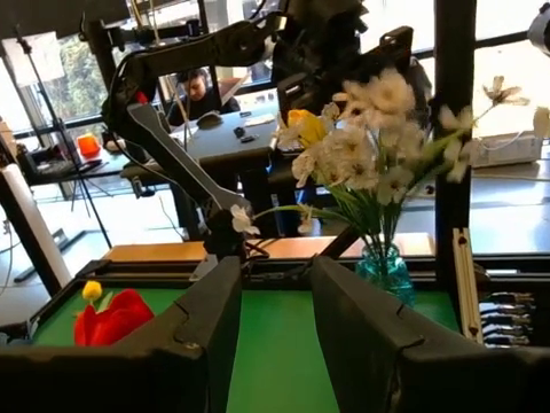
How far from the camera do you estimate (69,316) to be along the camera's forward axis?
688 millimetres

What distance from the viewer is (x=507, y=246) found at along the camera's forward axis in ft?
7.235

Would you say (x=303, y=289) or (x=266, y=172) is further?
(x=266, y=172)

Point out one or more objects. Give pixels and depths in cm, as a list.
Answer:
- teal vase (385, 266): 49.9 cm

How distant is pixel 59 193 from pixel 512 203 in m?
4.439

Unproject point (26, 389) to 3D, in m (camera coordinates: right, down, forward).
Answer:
(-0.024, 0.018, 0.033)

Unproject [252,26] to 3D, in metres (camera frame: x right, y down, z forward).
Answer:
(-0.029, -0.224, 0.463)

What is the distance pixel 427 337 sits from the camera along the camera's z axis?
0.063 m

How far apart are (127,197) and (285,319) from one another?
4039mm

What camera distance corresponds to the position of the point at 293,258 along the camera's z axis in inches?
28.35

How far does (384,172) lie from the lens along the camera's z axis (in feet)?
1.319

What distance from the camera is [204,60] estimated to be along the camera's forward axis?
1.693ft

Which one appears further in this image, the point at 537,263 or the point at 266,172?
the point at 266,172

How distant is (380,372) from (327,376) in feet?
1.531

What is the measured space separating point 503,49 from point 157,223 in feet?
10.640

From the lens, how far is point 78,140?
2.834 meters

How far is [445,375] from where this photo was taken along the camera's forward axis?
4.9 centimetres

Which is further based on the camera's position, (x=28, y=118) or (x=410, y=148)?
(x=28, y=118)
